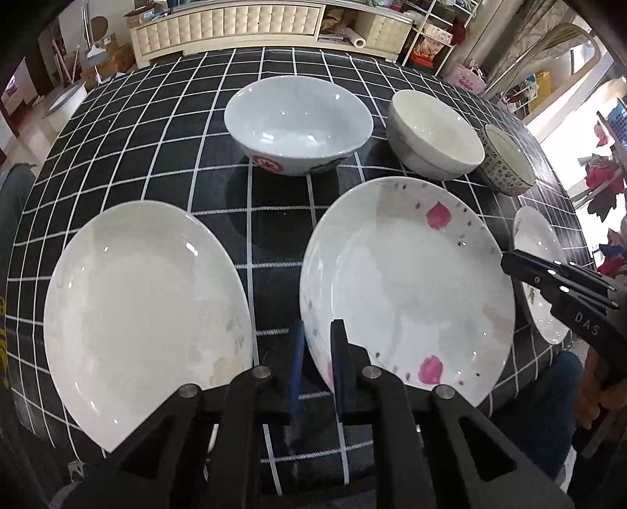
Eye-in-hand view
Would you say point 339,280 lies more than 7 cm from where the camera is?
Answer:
Yes.
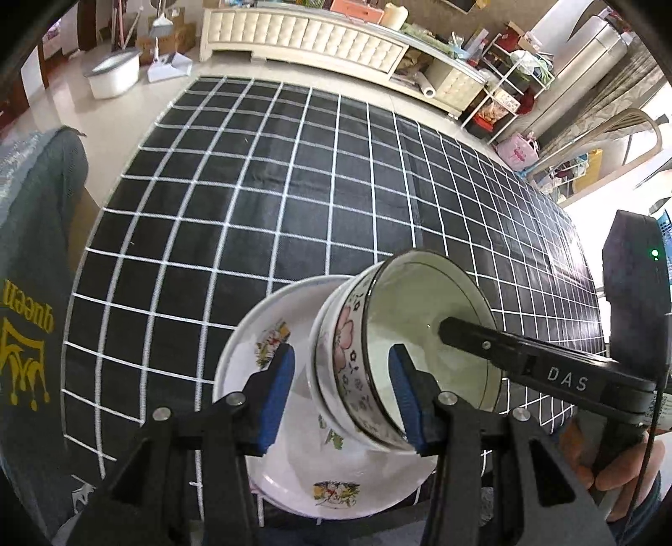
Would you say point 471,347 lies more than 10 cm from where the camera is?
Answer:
Yes.
